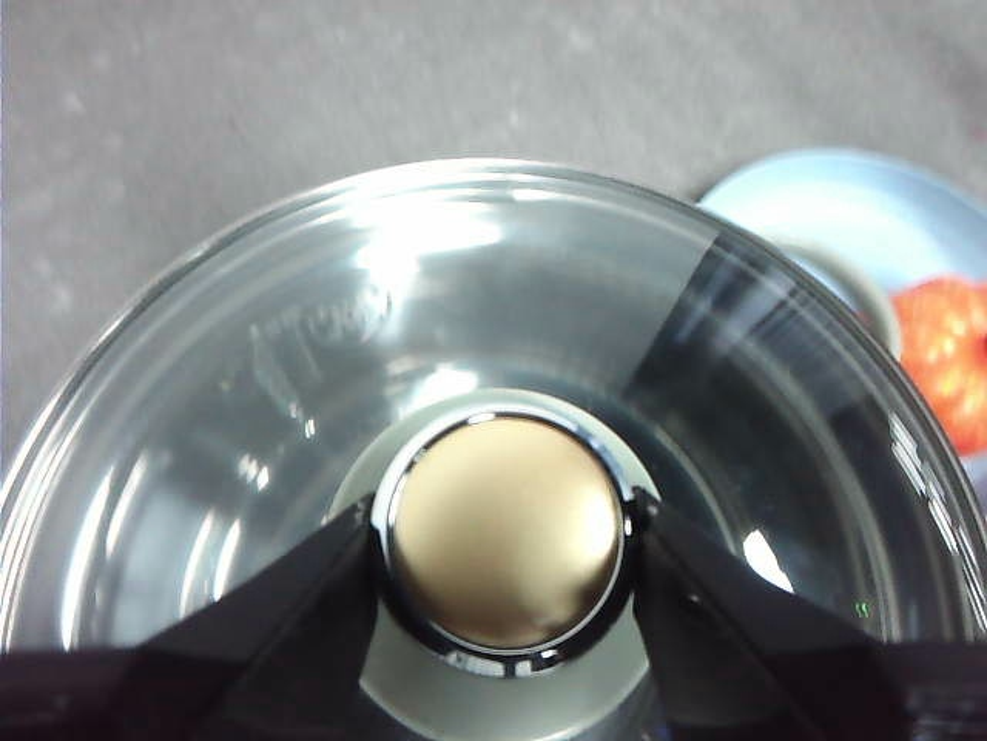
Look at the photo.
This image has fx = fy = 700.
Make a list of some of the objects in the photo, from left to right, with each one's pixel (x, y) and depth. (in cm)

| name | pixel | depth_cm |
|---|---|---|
| light blue plate | [899, 224] | 38.1 |
| red tomato | [943, 320] | 30.0 |

